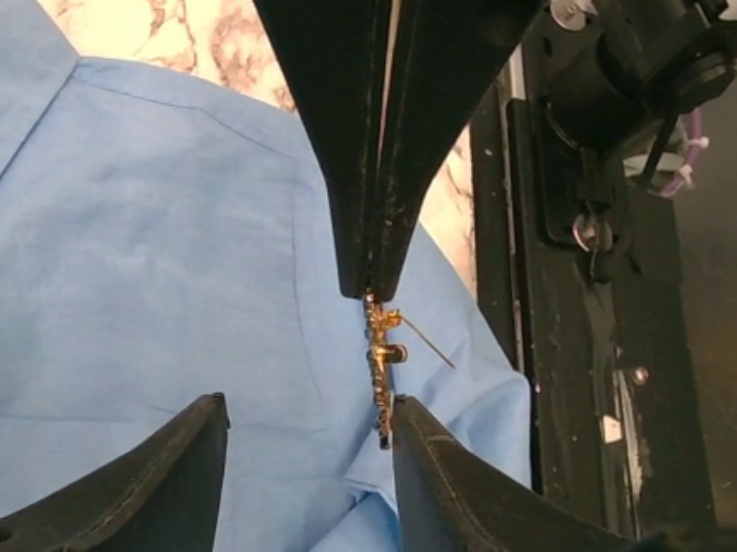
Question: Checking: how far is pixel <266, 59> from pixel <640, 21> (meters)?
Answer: 0.213 meters

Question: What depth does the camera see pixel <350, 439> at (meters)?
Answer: 0.338 meters

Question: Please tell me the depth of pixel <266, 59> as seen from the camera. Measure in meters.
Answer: 0.417 meters

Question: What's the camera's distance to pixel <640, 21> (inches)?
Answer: 14.9 inches

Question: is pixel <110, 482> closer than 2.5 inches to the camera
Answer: nope

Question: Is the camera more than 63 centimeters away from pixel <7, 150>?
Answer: nope

